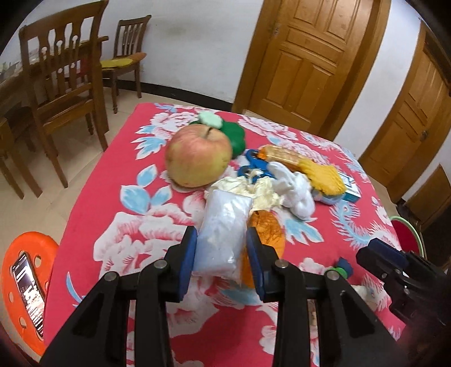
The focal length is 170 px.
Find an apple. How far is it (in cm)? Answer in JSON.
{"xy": [199, 157], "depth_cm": 16.0}
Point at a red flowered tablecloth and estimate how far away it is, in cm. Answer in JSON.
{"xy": [118, 214], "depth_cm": 15.9}
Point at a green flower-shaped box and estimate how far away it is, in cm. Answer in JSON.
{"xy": [235, 135], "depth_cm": 25.1}
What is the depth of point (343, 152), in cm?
38.2
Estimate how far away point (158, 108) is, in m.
0.319
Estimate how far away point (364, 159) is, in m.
1.277
